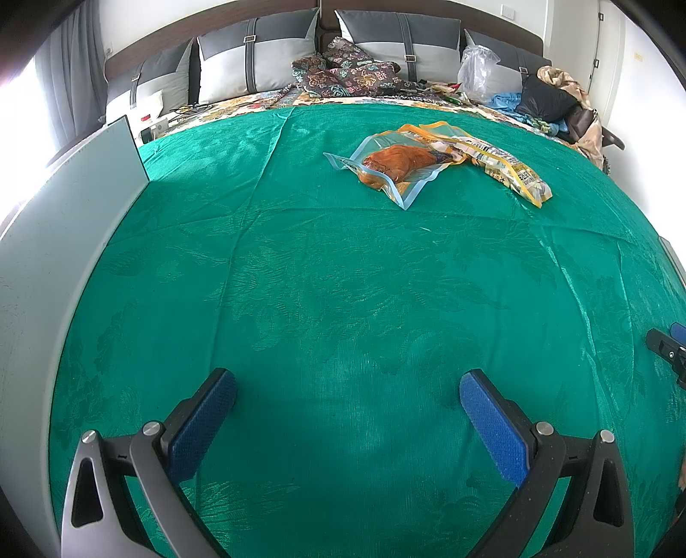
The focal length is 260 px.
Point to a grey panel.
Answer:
(65, 265)

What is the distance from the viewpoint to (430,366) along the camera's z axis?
0.378ft

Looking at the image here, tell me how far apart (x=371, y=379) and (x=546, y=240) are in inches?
7.36

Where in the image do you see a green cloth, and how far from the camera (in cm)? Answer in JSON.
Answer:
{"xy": [344, 280], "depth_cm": 14.5}

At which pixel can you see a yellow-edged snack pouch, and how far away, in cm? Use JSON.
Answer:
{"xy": [493, 159], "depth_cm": 20.4}

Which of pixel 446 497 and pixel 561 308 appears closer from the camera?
pixel 446 497

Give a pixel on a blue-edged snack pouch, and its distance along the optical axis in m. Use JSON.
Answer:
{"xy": [395, 165], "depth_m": 0.198}

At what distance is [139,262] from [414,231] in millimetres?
207

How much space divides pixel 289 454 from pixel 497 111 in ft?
4.220

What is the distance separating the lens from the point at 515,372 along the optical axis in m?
0.110

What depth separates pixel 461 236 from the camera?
0.550 feet

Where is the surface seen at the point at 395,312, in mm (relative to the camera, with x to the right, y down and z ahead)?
(26, 8, 132)

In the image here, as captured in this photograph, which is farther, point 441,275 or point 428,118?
point 428,118

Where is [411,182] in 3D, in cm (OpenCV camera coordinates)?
(5.2, -9.0, 19.0)

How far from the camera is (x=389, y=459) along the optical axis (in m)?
0.091

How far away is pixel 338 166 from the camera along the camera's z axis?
0.216 metres

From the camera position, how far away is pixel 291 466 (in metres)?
0.090

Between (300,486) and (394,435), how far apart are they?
0.044 meters

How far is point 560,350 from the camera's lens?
0.115 meters

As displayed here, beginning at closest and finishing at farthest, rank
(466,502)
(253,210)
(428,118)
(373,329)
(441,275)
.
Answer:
(466,502) < (373,329) < (441,275) < (253,210) < (428,118)

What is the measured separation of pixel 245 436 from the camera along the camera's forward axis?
9.6 cm
